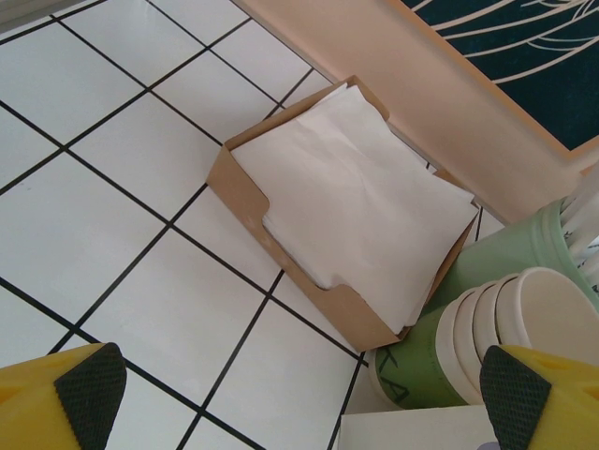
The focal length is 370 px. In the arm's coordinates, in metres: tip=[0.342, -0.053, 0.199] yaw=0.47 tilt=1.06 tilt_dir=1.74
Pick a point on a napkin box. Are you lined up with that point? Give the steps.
Napkin box: at (342, 305)
Spot straight below the gripper: (163, 409)
Error right in the image: about 0.119 m
Error up in the image: about 0.078 m
Image right, in the arm's axes = (cos(yaw), sin(yaw)) = (cos(0.47), sin(0.47)) = (0.892, 0.453)
Image up, in the arm's axes = (-sin(yaw), cos(yaw)) = (-0.453, 0.892)
Move = error right * image right + error up * image up = 0.119 * (0.892, 0.453) + 0.078 * (-0.453, 0.892) = (0.071, 0.123) m
Target = tip + move = (0.342, -0.053) + (0.071, 0.123) = (0.413, 0.070) m
Length of the move = sqrt(0.071^2 + 0.123^2) = 0.142 m
Lined up (within 0.02 m)? 0.142 >= 0.02, so no
